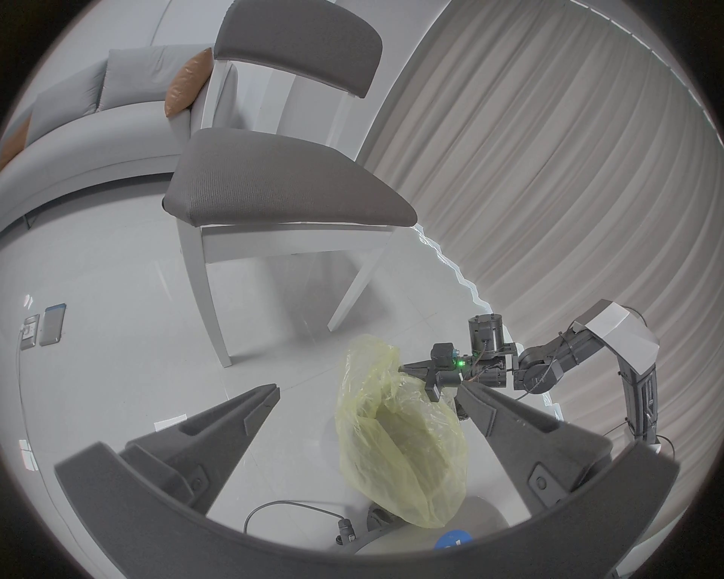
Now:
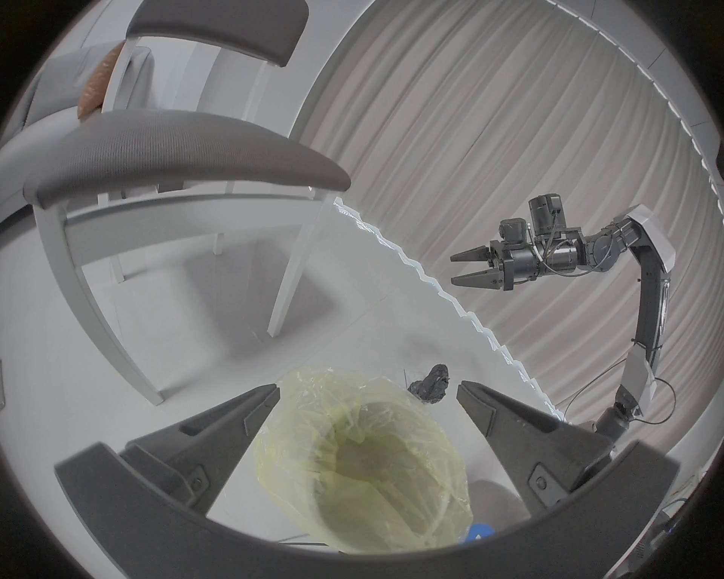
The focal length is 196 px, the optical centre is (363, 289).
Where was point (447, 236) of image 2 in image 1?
[506, 261]
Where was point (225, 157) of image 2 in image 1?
[329, 205]
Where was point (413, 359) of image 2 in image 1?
hidden
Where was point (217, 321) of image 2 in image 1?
[287, 310]
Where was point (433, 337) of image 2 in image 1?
hidden
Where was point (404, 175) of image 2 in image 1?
[469, 195]
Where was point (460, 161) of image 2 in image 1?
[526, 186]
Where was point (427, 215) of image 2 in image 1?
[489, 238]
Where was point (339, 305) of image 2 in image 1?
[392, 314]
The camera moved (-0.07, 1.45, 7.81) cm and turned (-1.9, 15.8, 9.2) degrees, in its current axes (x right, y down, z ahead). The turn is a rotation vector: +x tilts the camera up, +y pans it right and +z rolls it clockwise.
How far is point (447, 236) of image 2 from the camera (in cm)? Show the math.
Match in image 1: (506, 261)
Lens distortion: too large to triangulate
Depth: about 125.2 cm
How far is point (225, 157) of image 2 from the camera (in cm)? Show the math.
Match in image 1: (329, 205)
Lens distortion: too large to triangulate
Depth: about 12.3 cm
